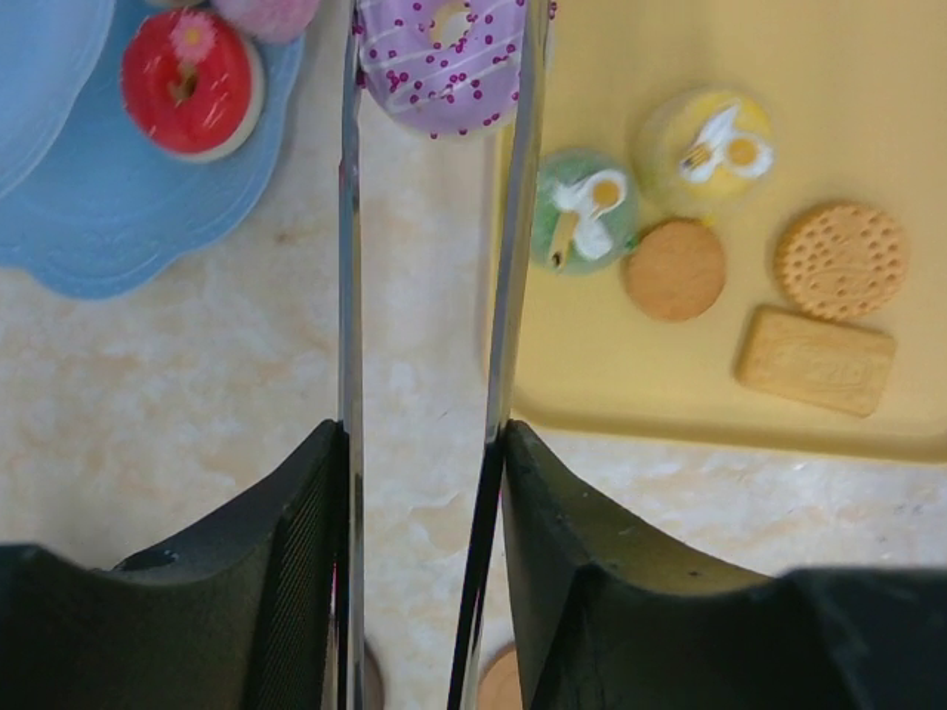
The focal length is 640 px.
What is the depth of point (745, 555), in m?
0.30
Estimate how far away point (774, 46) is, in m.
0.27
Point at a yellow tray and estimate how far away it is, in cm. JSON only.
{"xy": [894, 82], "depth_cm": 25.7}
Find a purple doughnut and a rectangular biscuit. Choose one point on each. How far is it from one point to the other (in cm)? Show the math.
Purple doughnut: at (441, 73), depth ~ 15.9 cm
Rectangular biscuit: at (811, 361), depth ~ 27.0 cm
Difference in the image plane ~ 17.7 cm
Depth difference = 27.0 - 15.9 = 11.1 cm
Total distance = sqrt(difference in the image plane**2 + depth difference**2) = sqrt(17.7**2 + 11.1**2) = 20.9 cm
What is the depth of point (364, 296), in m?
0.32
